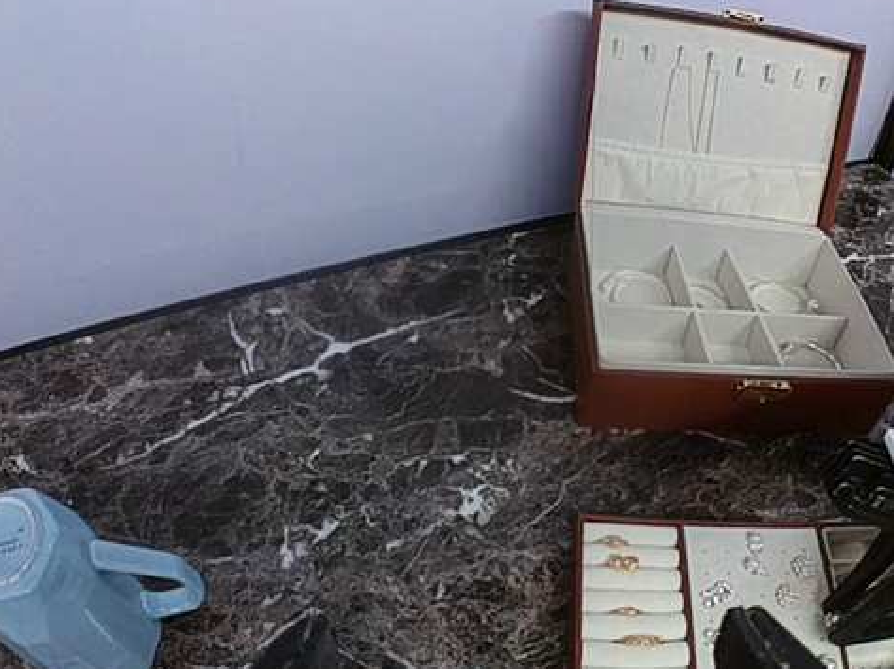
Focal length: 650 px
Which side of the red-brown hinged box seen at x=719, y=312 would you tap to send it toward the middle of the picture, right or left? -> right
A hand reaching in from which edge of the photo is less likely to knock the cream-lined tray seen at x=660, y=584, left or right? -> left
